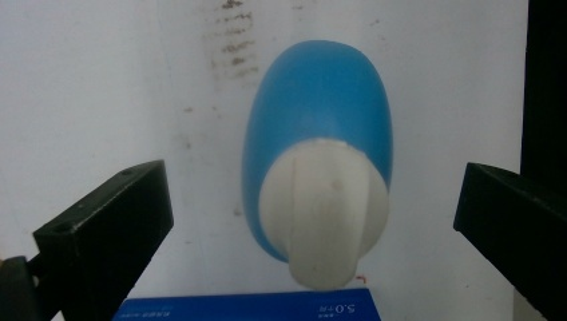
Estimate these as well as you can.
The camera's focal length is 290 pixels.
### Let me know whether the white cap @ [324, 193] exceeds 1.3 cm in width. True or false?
true

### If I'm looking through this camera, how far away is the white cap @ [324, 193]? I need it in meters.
0.066 m or so.

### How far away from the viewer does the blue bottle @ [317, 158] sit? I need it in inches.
Looks like 2.8 in.

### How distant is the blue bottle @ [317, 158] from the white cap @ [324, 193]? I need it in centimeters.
roughly 0.9 cm

